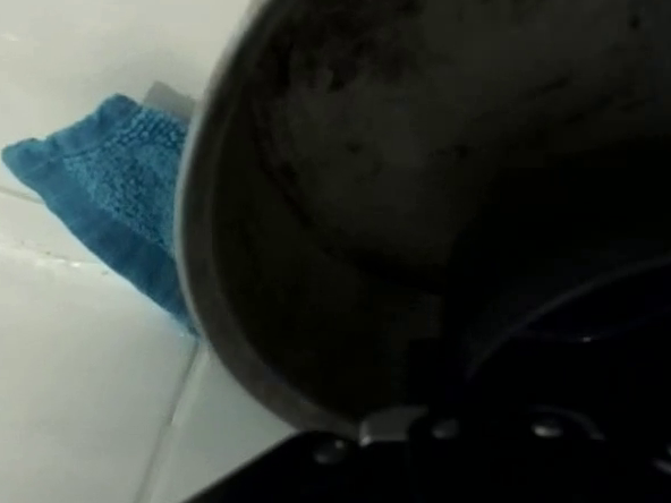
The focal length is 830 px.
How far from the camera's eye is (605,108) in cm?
19.9

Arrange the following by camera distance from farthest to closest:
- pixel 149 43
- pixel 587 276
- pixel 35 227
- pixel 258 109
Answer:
pixel 35 227
pixel 149 43
pixel 258 109
pixel 587 276

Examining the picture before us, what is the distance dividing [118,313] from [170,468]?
64mm

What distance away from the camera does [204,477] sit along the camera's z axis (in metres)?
0.268

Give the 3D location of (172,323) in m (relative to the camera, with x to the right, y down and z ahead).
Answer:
(-0.060, 0.027, 0.303)

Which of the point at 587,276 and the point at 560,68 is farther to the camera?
the point at 560,68

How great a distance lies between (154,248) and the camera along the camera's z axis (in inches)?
10.01

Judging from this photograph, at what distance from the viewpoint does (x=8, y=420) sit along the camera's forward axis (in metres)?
0.264

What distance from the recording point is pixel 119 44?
23.2cm

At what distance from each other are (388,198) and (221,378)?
111mm

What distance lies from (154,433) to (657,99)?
7.19 inches

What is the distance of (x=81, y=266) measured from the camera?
12.12 inches

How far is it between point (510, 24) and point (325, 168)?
54 mm

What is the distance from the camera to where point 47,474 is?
0.256m

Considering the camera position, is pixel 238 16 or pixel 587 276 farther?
pixel 238 16

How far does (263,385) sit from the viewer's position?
173 mm

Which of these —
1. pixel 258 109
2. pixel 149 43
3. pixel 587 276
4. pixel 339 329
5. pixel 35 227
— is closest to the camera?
pixel 587 276

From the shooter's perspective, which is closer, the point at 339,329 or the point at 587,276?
the point at 587,276

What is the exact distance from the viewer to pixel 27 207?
28.9cm

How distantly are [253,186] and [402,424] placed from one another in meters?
0.076

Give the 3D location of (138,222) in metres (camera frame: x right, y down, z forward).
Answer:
(-0.059, -0.009, 0.247)

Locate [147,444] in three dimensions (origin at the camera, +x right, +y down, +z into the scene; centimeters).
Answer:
(-6.2, 6.4, 27.1)
